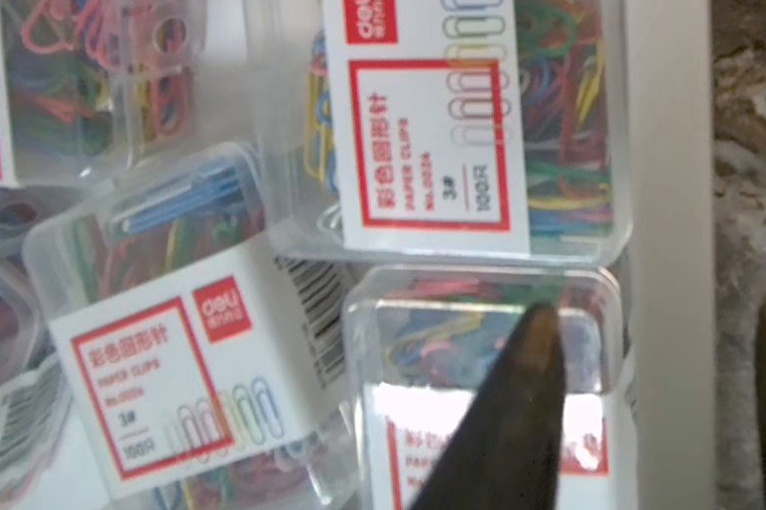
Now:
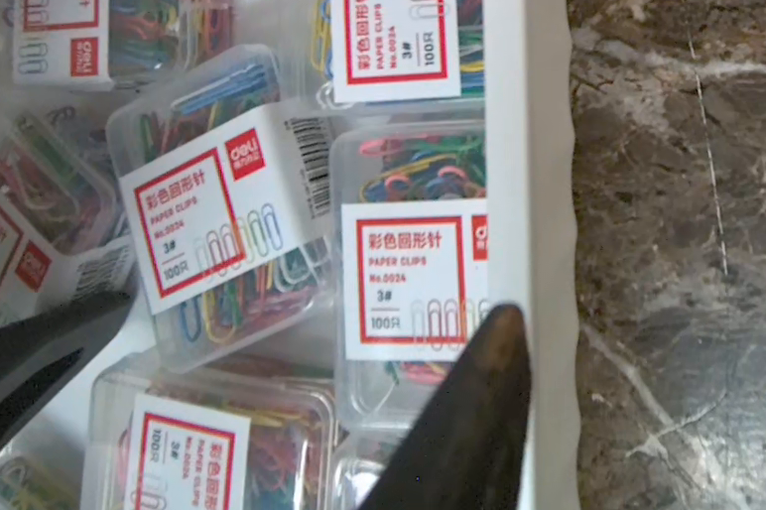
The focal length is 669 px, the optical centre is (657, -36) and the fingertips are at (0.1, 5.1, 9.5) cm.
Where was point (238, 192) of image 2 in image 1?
[217, 359]
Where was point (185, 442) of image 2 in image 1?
out of view
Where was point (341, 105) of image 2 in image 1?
[355, 248]
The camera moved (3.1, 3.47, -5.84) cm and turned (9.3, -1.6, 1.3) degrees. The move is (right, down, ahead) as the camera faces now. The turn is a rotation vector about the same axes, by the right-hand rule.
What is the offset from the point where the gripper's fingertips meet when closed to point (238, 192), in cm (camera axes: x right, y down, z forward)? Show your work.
In image 1: (217, 359)
Lens distortion: small
With the camera's turn undone = (217, 359) rotated by (-9.3, 1.6, -1.3) degrees = (203, 524)
Shift in y = 524 − 192 = 332 px
Pixels from centre = 524 − (-36) = 560 px
Depth = (focal length × move down − pixels from centre × move ahead) ÷ shift = (669 × 3.47 − 560 × (-5.84)) ÷ 332 = (2321.43 − (-3270.4)) ÷ 332 = 5591.83 ÷ 332 = 16.8 cm
Right of the camera ≈ -10.6 cm
Down from the camera ≈ 5.4 cm
From the fingertips = (right, down, depth) − fingertips = (-10.6, 5.4, 16.8) − (0.1, 5.1, 9.5) = (-10.7, 0.3, 7.3) cm
Would the fingertips close on that exact spot? no
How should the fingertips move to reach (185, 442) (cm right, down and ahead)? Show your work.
In image 1: out of view, so can't triangulate
Depth by eye ≈ 17.2 cm
Right of the camera ≈ -12.2 cm
Down from the camera ≈ 11.5 cm
From the fingertips = (right, down, depth) − fingertips = (-12.2, 11.5, 17.2) − (0.1, 5.1, 9.5) = (-12.3, 6.4, 7.7) cm
Would the fingertips close on that exact spot? no
